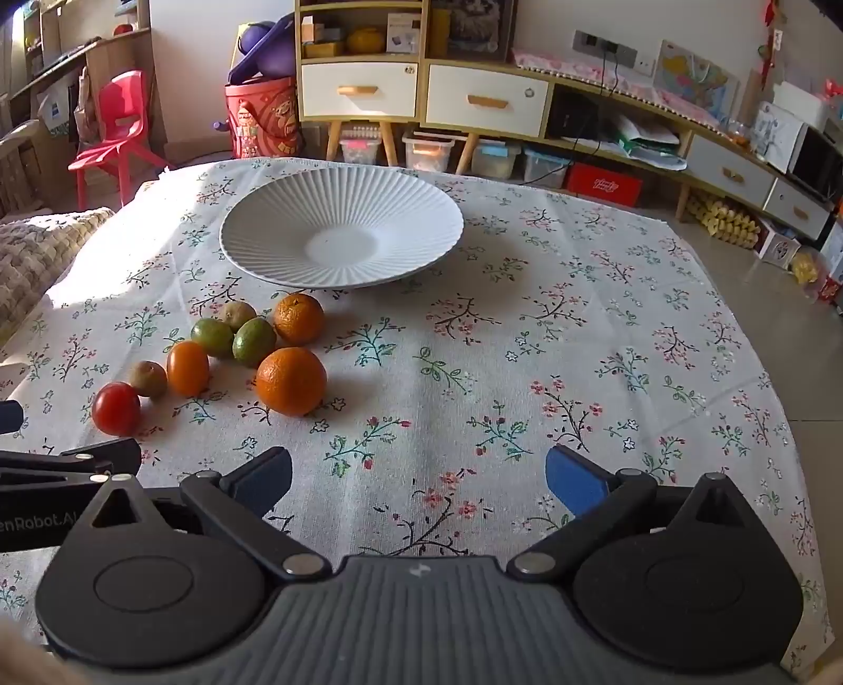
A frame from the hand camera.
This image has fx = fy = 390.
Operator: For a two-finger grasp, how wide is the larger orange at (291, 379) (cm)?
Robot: Approx. 4.1 cm
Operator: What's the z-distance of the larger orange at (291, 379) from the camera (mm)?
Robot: Approx. 213 mm
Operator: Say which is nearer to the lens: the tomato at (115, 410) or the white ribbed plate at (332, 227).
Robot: The tomato
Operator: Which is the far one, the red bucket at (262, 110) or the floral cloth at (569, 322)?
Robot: The red bucket
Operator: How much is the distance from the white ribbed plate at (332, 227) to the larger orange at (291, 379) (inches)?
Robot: Approx. 8.0 in
